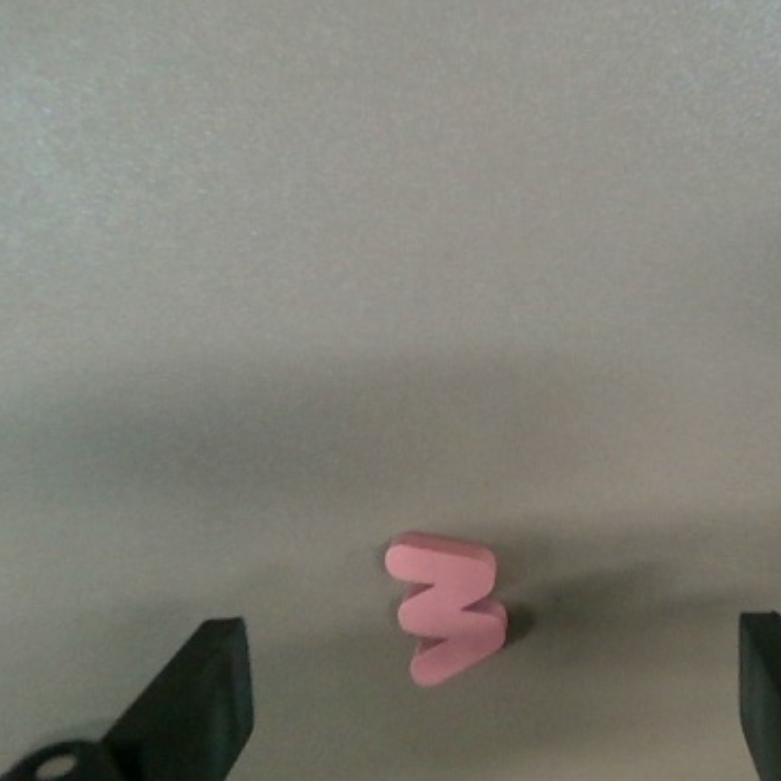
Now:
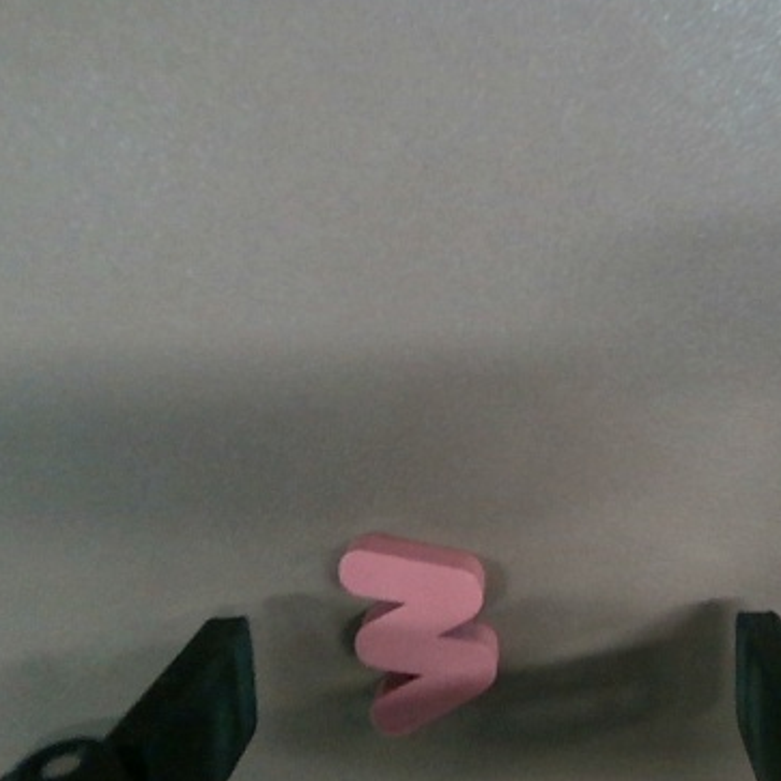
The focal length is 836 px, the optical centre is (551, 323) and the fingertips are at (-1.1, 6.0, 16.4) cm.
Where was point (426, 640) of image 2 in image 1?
[451, 612]
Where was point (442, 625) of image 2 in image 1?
[462, 601]
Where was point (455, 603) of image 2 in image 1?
[472, 585]
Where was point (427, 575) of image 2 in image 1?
[450, 562]
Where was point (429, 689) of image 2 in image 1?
[455, 649]
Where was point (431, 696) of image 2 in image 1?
[457, 653]
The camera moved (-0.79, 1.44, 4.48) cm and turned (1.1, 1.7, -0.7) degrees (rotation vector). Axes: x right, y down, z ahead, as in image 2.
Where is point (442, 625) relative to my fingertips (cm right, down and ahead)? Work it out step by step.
In image 1: (462, 601)
Lens distortion: small
Without the rotation = (462, 601) rotated by (-1.1, -1.7, 0.7) degrees = (433, 619)
Parallax in x = 433 - 442 = -9 px, too small to triangulate
Estimated depth ≈ 14.6 cm
Right of the camera = (x - centre x) × depth / focal length = (442 - 551) × 14.6 / 836 = -1.9 cm
Down from the camera = (y - centre y) × depth / focal length = (625 - 323) × 14.6 / 836 = 5.3 cm
Offset = (right, down, depth) - fingertips = (-1.9, 5.3, 14.6) - (-1.1, 6.0, 16.4) = (-0.8, -0.7, -1.8) cm
Would closing now pinch that exact spot? yes
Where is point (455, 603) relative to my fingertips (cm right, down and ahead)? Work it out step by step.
In image 1: (472, 585)
Lens distortion: small
Without the rotation = (472, 585) rotated by (-1.1, -1.7, 0.7) degrees = (443, 602)
Parallax in x = 443 - 455 = -12 px
Pixels from centre = 443 - 551 = -108 px
Depth = (focal length × move right - pixels from centre × move ahead) / parallax = (836 × (-0.79) - (-108) × 4.48) / (-12) = (-660.44 - (-483.84)) / (-12) = -176.6 / (-12) = 14.7 cm
Right of the camera = (x - centre x) × depth / focal length = (455 - 551) × 14.7 / 836 = -1.7 cm
Down from the camera = (y - centre y) × depth / focal length = (603 - 323) × 14.7 / 836 = 4.9 cm
Offset = (right, down, depth) - fingertips = (-1.7, 4.9, 14.7) - (-1.1, 6.0, 16.4) = (-0.6, -1.1, -1.7) cm
Would closing now pinch that exact spot? maybe
